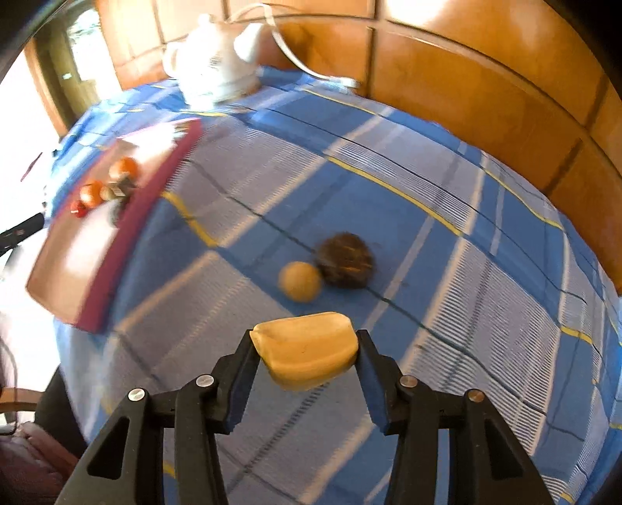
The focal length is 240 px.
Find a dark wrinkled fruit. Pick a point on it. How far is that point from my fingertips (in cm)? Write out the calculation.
Where the fingertips would meet: pixel (308, 337), depth: about 12.9 cm
Dark wrinkled fruit: pixel (344, 260), depth: about 16.2 cm
Forward = object depth - fingertip depth = 16.2 - 12.9 = 3.3 cm
Right of the fingertips: about 2.5 cm
Down from the fingertips: about -4.4 cm
Total distance = sqrt(forward^2 + right^2 + down^2) = sqrt(3.3^2 + 2.5^2 + (-4.4)^2) = 6.0 cm
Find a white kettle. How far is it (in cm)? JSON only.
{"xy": [219, 77], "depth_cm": 28.1}
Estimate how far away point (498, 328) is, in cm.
15.4
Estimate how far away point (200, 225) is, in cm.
20.0
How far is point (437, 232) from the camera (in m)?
0.199
